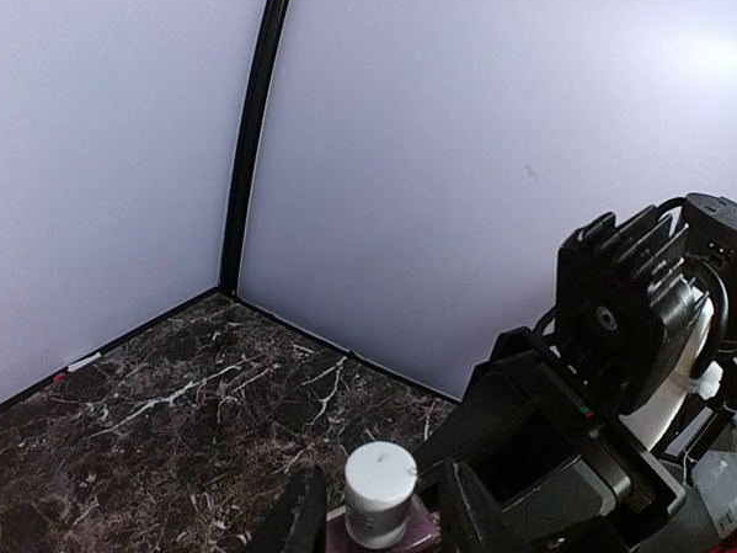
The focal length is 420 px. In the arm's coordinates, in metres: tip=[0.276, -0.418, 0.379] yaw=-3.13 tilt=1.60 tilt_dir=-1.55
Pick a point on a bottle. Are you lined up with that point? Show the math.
Bottle: at (382, 516)
Where the gripper would land if lowered vertically: (384, 483)
Gap right in the picture ≈ -0.001 m
Gap up in the picture ≈ -0.011 m
Picture right, in the arm's axes = (cos(yaw), sin(yaw)) = (cos(-3.13), sin(-3.13)) = (-1.000, -0.012)
Picture up, in the arm's axes = (-sin(yaw), cos(yaw)) = (0.012, -1.000)
Move = gap right · picture right + gap up · picture up = -0.001 · (-1.000, -0.012) + (-0.011) · (0.012, -1.000) = (0.001, 0.011) m
New position = tip + move = (0.276, -0.418) + (0.001, 0.011) = (0.277, -0.407) m
Distance to move = √(0.001² + 0.011²) = 0.011 m
Lined up (within 0.02 m)? 0.011 < 0.02, so yes
